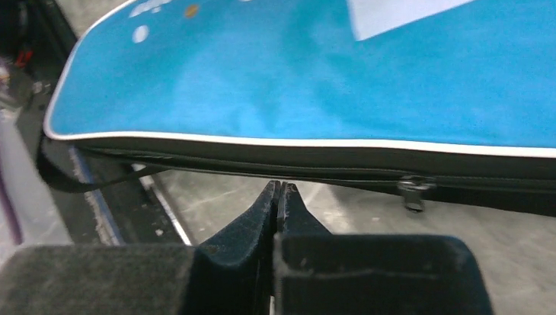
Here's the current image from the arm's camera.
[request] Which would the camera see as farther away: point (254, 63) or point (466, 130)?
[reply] point (254, 63)
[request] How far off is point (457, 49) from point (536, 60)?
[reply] around 0.025m
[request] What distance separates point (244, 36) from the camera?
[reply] around 0.155m
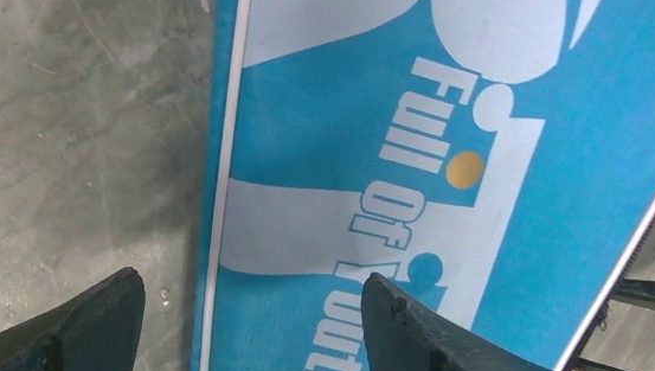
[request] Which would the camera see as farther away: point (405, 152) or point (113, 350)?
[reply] point (405, 152)
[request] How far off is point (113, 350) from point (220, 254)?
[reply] around 0.046m
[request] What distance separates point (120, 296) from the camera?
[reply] around 0.118m
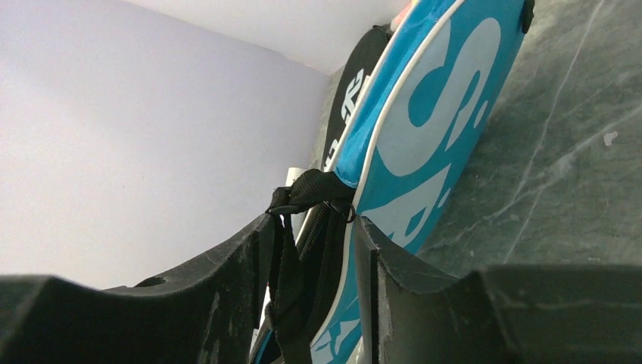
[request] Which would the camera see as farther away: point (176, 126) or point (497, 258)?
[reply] point (176, 126)
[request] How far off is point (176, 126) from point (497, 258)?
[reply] around 0.809m
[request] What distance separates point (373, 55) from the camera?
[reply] around 0.601m
